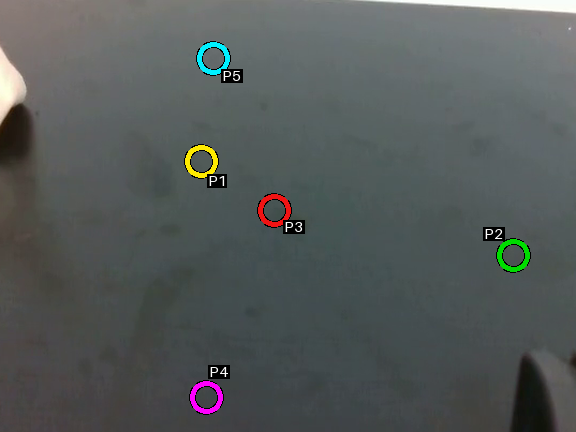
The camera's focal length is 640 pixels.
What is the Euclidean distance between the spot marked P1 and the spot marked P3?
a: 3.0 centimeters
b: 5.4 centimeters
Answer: b
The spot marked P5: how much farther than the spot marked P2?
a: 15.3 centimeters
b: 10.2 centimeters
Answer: b
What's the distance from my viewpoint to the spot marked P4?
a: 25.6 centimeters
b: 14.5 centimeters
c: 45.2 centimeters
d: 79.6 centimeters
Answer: a
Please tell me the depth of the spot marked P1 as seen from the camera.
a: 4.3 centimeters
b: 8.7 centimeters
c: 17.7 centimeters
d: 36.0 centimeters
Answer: d
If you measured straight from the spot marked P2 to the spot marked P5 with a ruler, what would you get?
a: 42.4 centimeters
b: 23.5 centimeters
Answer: b
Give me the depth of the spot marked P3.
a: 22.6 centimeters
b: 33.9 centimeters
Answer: b
